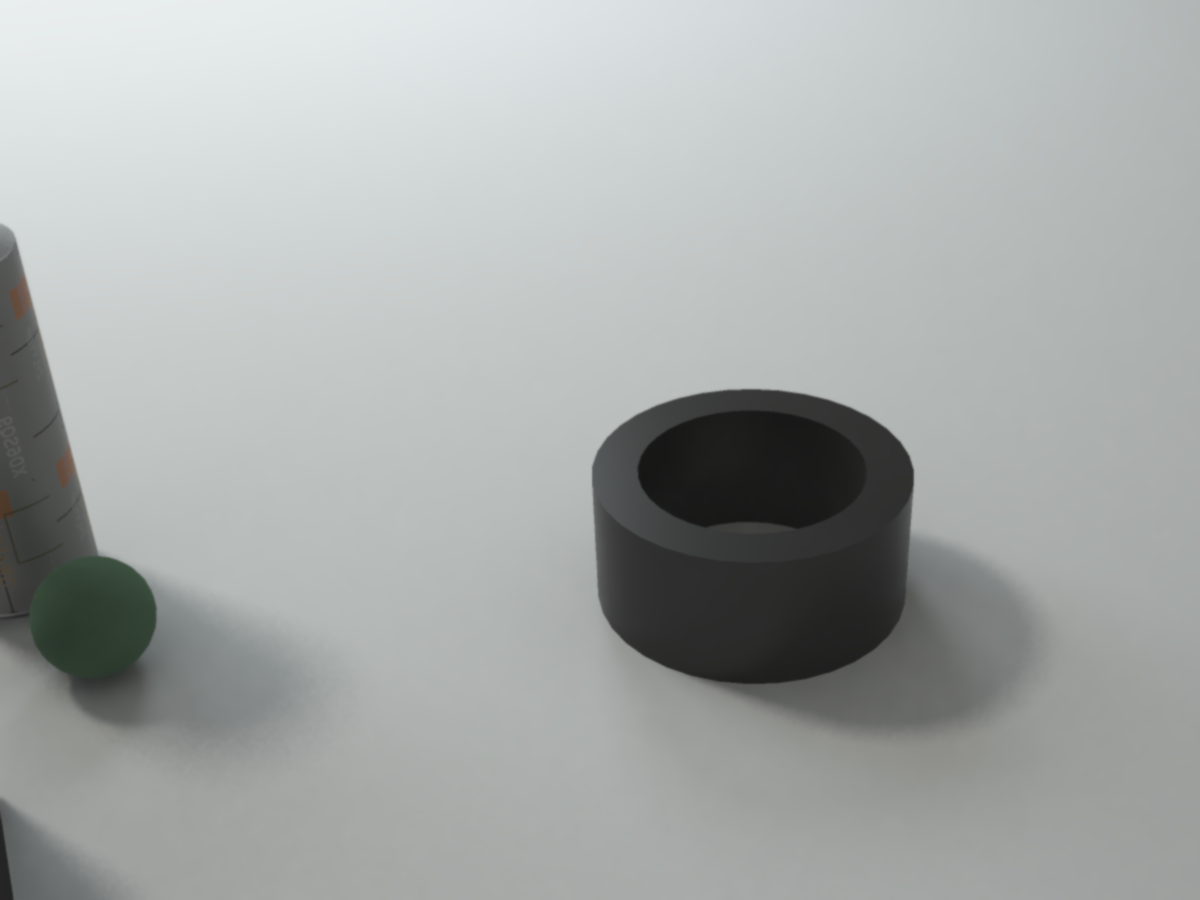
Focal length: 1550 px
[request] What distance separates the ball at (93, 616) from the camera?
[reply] 49.1 centimeters
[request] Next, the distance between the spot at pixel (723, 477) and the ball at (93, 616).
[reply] 22.1 centimeters
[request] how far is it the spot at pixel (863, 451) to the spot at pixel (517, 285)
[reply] 27.6 centimeters
